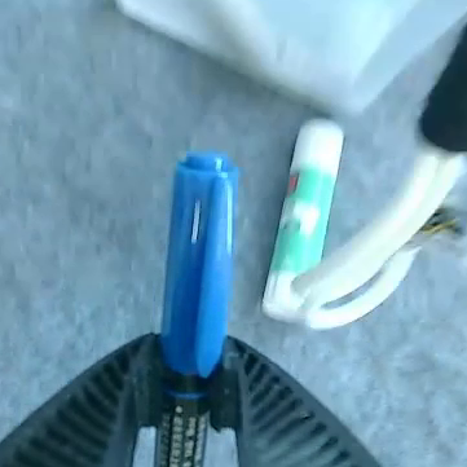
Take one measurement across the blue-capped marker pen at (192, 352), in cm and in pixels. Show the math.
True size ≈ 1.2 cm
Endpoints: (162, 350), (220, 354)
Size in the image = √((220 − 162)² + (354 − 350)²) = 58 px
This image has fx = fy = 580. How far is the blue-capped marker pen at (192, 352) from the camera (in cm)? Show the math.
Distance from the camera = focal length × true size / size in the image = 580 × 1.2 / 58 = 12.0 cm
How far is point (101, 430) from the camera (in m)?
0.097
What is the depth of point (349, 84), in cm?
28.4
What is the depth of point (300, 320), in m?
0.239
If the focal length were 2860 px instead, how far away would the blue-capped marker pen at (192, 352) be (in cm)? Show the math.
Distance from the camera = focal length × true size / size in the image = 2860 × 1.2 / 58 = 59.2 cm
